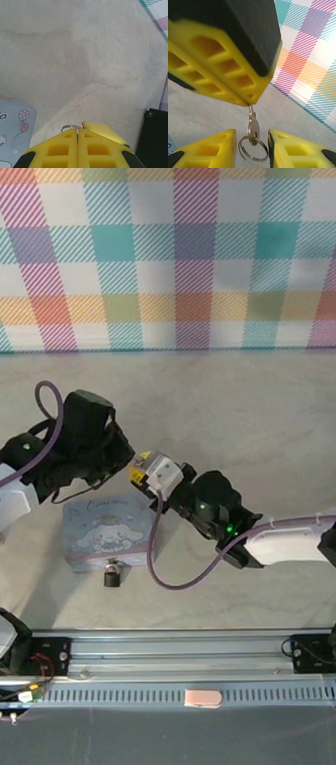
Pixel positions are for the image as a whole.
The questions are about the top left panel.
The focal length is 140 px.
The nearer to the camera, of the surface at column 94, row 42 and the surface at column 6, row 30, is the surface at column 6, row 30.
The surface at column 12, row 88 is at a depth of 25.6 cm.
The real-world distance between the surface at column 154, row 31 and the surface at column 94, row 42 is approximately 36.1 cm.
The surface at column 16, row 98 has a depth from the camera of 26.1 cm.
The z-distance from the camera to the surface at column 112, row 24 is 42.3 cm.
The estimated depth of the surface at column 35, row 21 from the camera is 27.4 cm.
The distance between the lens and the surface at column 154, row 31 is 59.6 cm.
Straight-line distance, the surface at column 6, row 30 to the surface at column 16, row 98: 12.8 cm.
